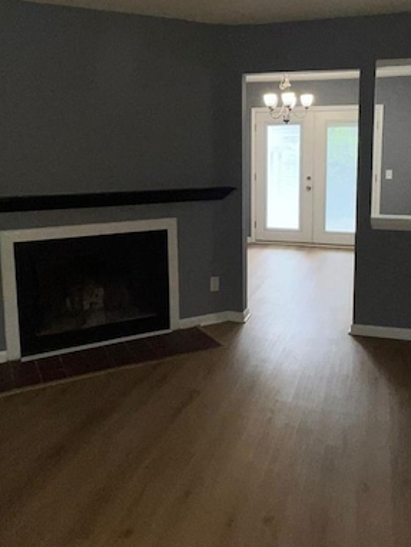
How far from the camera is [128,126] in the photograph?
354 centimetres

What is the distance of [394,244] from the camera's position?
3591mm

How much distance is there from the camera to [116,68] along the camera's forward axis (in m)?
3.40

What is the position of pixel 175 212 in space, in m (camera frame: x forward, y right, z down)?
(3.85, -0.23, -0.52)

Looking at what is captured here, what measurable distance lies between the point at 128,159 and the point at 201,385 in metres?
1.73

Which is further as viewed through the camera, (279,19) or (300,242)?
(300,242)

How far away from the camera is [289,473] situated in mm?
2329

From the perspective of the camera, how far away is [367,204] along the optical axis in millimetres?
3620

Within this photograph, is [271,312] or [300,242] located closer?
[271,312]

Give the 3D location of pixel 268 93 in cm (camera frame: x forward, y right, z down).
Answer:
(644, 91, -258)

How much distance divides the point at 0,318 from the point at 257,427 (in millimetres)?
1970

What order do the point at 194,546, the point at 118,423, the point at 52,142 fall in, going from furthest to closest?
the point at 52,142 → the point at 118,423 → the point at 194,546

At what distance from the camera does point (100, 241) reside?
367 cm

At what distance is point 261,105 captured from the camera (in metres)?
6.81

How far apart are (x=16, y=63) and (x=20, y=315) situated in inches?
68.6

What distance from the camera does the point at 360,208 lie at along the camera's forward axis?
11.9 ft

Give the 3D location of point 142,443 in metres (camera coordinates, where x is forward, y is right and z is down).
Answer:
(2.60, -0.31, 0.84)

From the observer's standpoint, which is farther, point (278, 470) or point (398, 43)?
point (398, 43)

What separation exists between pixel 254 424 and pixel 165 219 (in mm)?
1759

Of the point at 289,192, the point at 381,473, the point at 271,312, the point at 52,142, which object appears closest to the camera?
the point at 381,473

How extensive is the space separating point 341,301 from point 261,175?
10.4 ft

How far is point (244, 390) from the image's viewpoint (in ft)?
10.2

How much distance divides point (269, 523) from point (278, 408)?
34.6 inches
